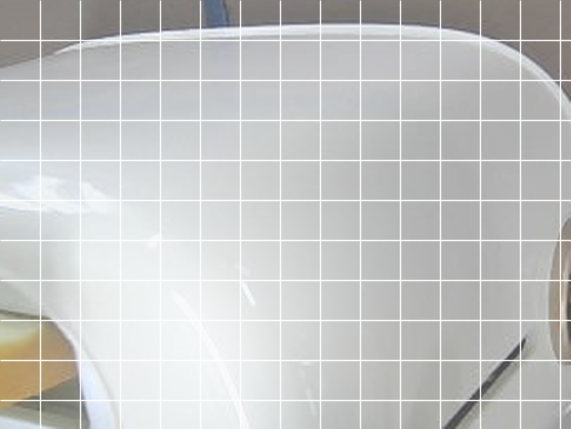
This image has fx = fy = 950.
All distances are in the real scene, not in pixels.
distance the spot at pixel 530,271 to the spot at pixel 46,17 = 240mm
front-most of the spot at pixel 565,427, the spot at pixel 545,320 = the spot at pixel 545,320
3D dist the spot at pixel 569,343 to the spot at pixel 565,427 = 87mm
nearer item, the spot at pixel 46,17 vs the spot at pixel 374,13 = the spot at pixel 374,13
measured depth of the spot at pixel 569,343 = 243mm
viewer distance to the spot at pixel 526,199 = 234mm
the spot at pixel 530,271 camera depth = 230mm
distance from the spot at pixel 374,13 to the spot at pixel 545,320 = 123mm
